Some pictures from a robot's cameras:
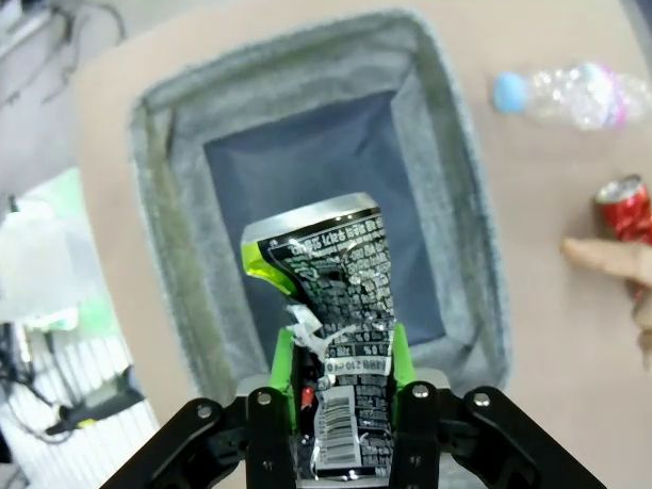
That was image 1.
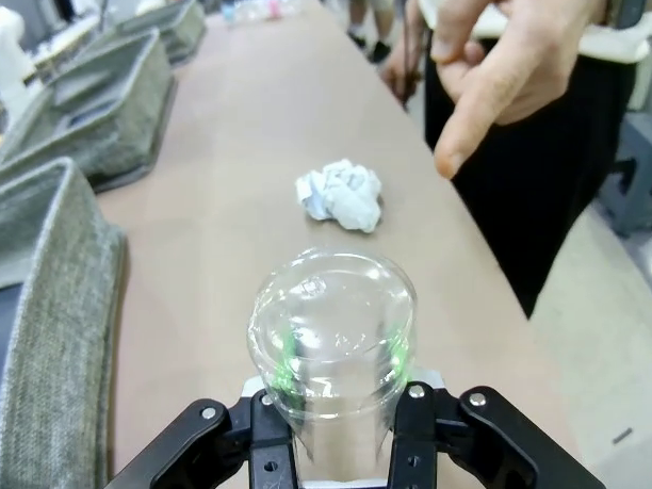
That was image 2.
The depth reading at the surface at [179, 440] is 86 mm.
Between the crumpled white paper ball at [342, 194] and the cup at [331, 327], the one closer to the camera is the cup.
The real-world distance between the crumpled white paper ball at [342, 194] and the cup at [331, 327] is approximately 174 mm.
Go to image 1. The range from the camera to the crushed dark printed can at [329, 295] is 122 mm.
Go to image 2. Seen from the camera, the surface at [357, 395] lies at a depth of 93 mm.
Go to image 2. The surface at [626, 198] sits 1353 mm from the camera.
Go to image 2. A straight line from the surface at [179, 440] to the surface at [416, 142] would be 329 mm long.
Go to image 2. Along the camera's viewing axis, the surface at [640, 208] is 1321 mm out.
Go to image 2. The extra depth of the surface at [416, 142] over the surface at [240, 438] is 256 mm.
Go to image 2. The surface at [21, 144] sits 405 mm from the camera.
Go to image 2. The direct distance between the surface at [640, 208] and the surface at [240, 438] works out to 1882 mm.
